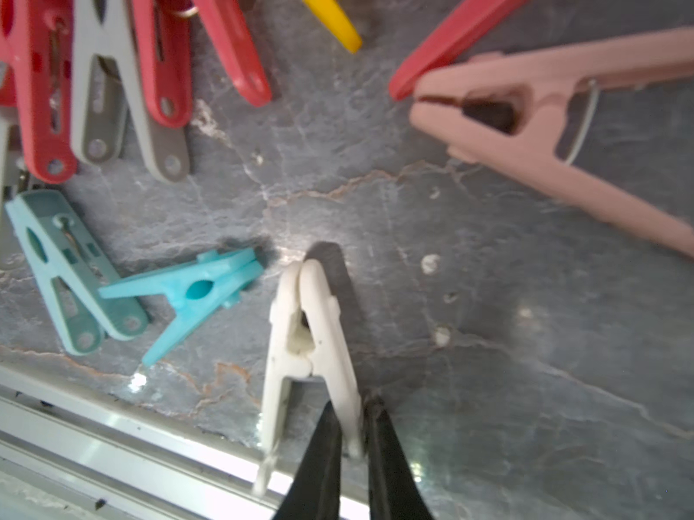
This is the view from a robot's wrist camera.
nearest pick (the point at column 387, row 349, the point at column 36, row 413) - The point at column 387, row 349
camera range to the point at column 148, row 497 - 139 millimeters
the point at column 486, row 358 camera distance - 82 millimeters
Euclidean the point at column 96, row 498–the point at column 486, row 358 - 194 millimeters
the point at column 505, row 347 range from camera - 80 millimeters
